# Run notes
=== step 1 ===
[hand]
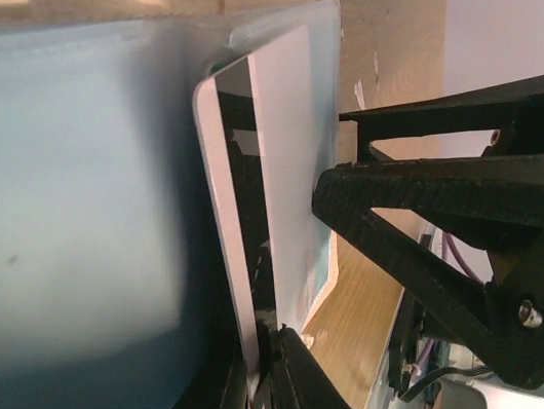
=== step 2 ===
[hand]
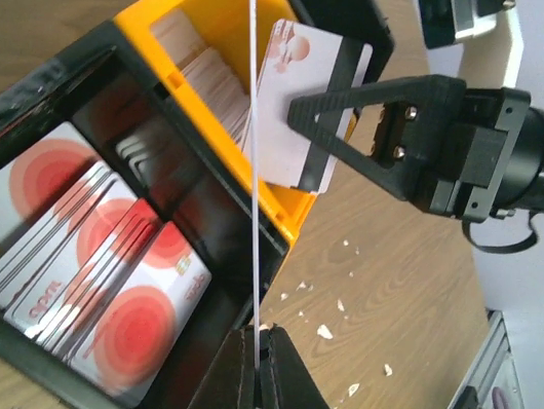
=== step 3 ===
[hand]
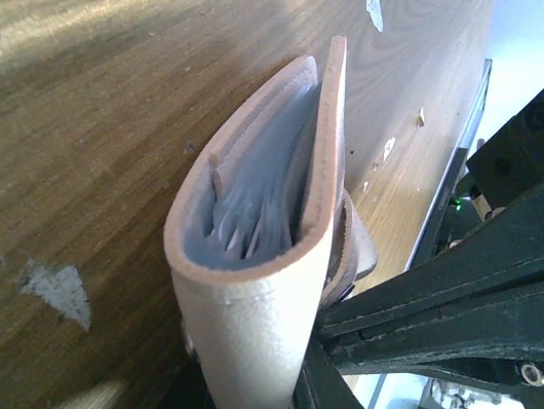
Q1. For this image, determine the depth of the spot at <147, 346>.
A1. Around 0.075 meters.

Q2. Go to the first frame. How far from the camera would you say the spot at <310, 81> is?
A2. Around 0.101 meters.

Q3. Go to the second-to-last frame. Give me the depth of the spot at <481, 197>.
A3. Around 0.194 meters.

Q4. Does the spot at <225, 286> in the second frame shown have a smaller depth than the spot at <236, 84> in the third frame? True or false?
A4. False.

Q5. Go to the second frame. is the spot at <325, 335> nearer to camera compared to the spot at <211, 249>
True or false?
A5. False.

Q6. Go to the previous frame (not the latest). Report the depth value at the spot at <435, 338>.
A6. Around 0.526 meters.

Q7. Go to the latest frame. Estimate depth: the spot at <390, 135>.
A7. Around 0.197 meters.

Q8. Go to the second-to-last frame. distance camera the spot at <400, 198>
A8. Around 0.218 meters.

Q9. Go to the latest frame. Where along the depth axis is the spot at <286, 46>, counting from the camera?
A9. Around 0.096 meters.

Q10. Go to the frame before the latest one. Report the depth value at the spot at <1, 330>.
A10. Around 0.119 meters.

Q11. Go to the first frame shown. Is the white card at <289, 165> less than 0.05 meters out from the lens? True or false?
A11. False.

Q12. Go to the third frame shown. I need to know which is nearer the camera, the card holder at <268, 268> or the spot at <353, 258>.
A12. The card holder at <268, 268>.

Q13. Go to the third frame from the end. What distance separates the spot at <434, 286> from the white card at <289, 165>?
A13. Around 0.056 meters.

